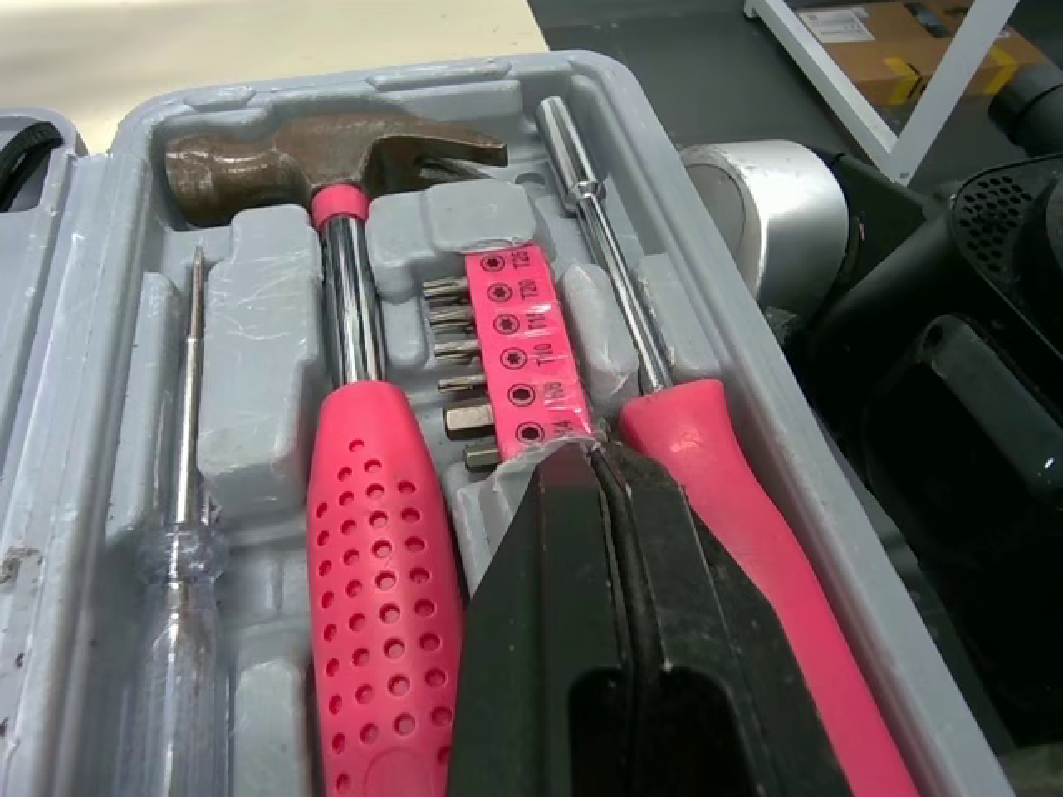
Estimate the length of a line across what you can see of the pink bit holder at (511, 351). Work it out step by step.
True size ≈ 1.6 cm
Endpoints: (480, 358), (570, 340)
Apparent size = √((570 - 480)² + (358 - 340)²) = 92 px
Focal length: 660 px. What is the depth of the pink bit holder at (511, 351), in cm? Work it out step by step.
Distance = focal length · true size / apparent size = 660 · 1.6 / 92 = 11.5 cm
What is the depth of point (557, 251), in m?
0.133
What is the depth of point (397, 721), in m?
0.082
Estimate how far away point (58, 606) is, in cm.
9.0
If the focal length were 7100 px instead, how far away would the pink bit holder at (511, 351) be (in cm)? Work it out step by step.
Distance = focal length · true size / apparent size = 7100 · 1.6 / 92 = 123.5 cm
